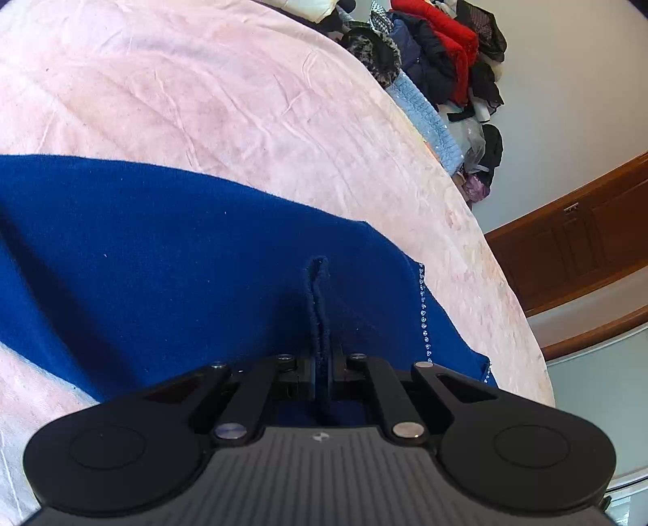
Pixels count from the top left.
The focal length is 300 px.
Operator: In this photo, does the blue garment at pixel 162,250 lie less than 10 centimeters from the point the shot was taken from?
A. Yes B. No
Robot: B
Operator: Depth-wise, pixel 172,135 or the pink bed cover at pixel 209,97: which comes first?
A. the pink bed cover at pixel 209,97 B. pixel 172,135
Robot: B
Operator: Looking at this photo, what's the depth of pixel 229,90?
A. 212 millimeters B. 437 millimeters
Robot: A
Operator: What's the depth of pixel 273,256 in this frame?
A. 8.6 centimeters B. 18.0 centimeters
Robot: B
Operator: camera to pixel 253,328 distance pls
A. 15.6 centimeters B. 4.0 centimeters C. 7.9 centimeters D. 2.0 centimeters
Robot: A
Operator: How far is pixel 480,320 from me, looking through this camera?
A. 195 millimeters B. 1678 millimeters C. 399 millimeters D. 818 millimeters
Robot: C
